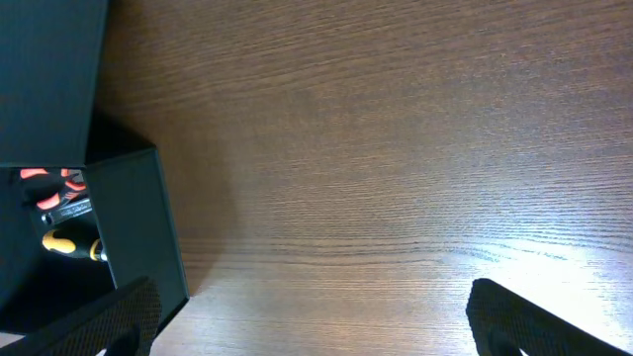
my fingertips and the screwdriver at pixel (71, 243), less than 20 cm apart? Nope
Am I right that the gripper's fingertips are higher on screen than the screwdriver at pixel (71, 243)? Nope
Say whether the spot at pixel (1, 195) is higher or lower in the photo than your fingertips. Higher
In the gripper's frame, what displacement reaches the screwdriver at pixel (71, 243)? 26.5 cm left, 13.9 cm down, 21.1 cm forward
